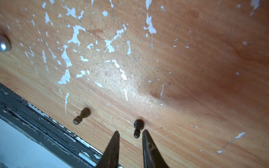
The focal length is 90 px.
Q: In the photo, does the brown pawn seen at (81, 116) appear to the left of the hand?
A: yes
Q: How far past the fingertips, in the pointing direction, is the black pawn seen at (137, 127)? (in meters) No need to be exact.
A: approximately 0.03 m
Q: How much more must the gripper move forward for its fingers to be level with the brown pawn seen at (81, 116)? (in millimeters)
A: approximately 56 mm
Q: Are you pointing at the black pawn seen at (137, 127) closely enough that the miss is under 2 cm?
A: no
